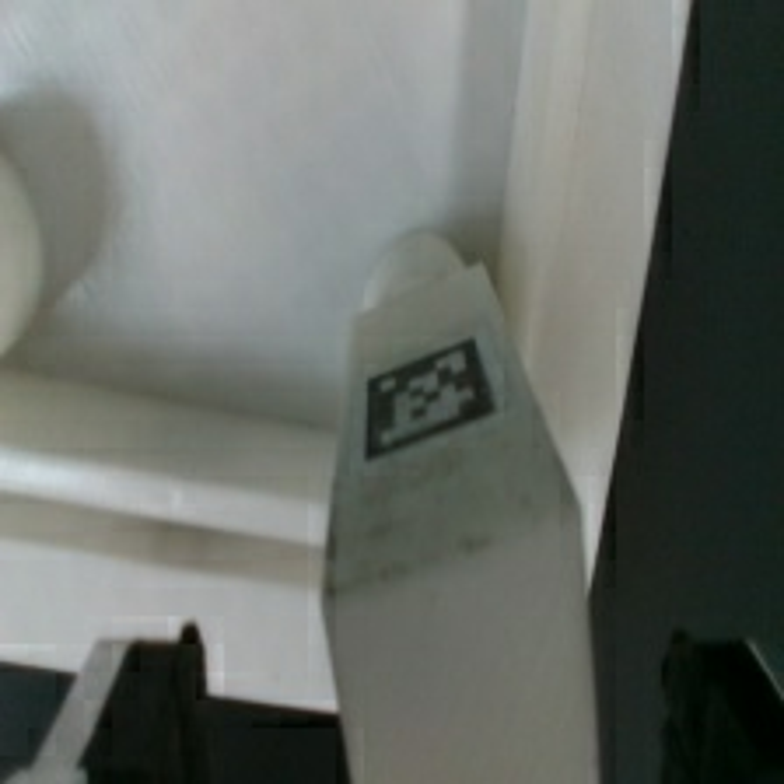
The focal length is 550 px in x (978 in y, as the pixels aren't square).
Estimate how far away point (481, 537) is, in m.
0.066
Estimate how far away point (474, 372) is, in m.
0.094
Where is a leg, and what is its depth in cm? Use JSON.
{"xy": [428, 404], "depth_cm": 9.1}
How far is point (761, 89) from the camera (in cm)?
14.8
